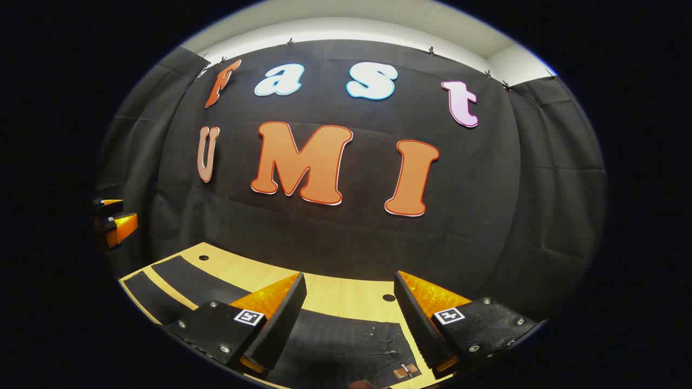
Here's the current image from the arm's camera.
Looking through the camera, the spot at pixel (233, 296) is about 37.0 centimeters away.
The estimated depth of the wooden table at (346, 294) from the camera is 56.1 centimeters.
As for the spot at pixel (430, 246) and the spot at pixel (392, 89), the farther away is the spot at pixel (430, 246).
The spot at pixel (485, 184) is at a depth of 57.6 centimeters.
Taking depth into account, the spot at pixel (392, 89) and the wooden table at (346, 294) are 90.6 centimeters apart.
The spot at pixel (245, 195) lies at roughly 61.3 centimeters from the camera.
